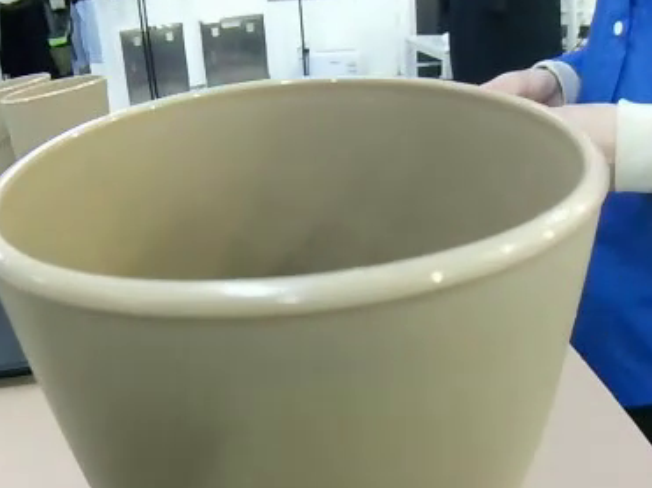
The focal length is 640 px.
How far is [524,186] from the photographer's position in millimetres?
93

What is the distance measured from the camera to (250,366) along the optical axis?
0.056 m

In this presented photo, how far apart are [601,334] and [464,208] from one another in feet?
1.683

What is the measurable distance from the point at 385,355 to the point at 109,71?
420.1 cm

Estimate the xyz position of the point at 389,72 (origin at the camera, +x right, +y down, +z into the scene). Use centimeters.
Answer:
(42.8, -117.5, 425.0)

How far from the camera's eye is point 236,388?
57 mm

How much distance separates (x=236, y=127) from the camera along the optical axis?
0.112m

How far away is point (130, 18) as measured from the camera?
3764 millimetres

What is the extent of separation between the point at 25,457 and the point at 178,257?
10.23 inches

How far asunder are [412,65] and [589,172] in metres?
4.224

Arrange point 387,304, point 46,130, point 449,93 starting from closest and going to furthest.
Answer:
1. point 387,304
2. point 449,93
3. point 46,130

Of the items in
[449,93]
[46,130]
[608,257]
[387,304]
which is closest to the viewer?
[387,304]

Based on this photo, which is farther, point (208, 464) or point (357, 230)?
point (357, 230)

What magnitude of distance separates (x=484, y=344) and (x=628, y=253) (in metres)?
0.522

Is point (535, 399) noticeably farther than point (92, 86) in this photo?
No

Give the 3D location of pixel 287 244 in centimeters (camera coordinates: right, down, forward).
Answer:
(-0.7, 0.0, 12.3)

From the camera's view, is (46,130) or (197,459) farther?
(46,130)

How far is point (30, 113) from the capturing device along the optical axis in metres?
0.428

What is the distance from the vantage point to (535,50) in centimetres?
205.0

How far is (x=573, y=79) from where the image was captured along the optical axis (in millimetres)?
597

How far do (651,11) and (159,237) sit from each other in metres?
0.520

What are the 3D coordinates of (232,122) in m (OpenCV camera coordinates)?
(-0.016, -0.022, 0.112)

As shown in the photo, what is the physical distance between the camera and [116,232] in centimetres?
10.4
